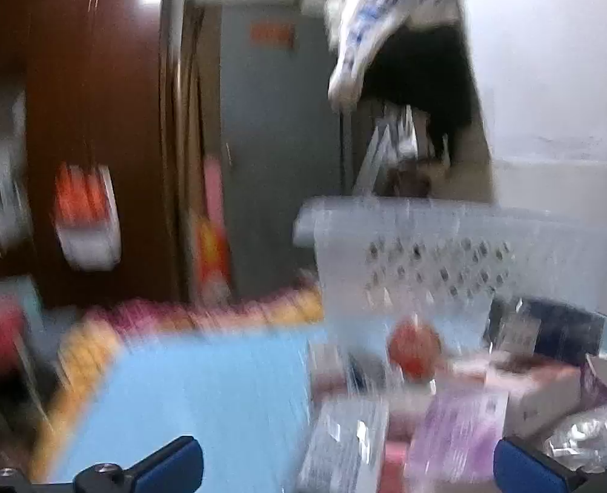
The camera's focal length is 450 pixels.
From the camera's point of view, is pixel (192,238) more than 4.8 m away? No
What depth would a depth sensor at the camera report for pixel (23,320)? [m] 0.94 m
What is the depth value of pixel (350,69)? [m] 1.27 m
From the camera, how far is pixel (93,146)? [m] 2.22 m
